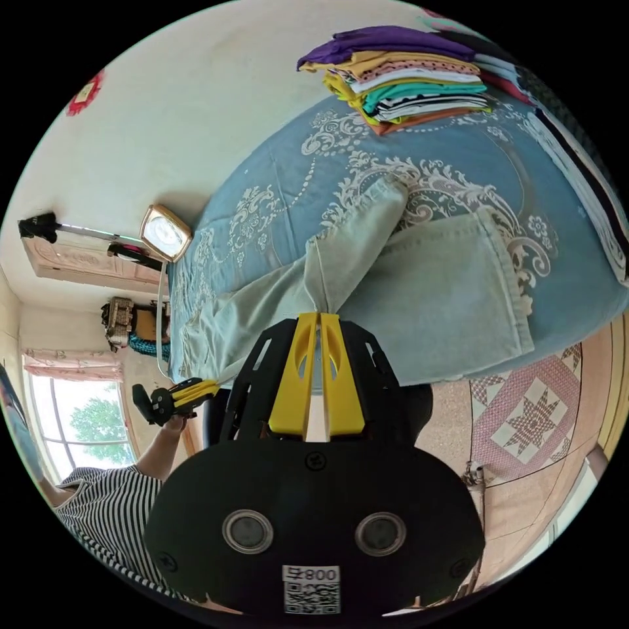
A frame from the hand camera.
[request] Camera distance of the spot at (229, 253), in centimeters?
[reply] 62.1 cm from the camera.
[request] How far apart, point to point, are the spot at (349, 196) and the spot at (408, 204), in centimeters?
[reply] Estimated: 13.5 cm.
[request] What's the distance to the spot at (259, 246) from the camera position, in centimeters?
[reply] It's 51.3 cm away.
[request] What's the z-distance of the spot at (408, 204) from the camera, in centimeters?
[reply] Around 27.5 cm.
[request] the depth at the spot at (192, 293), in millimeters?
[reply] 828 mm, roughly.
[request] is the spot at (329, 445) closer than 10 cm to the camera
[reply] yes
